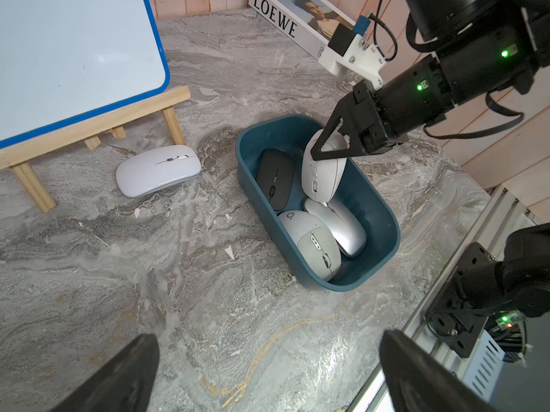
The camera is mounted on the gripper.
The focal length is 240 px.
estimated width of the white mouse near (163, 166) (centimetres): 5.5
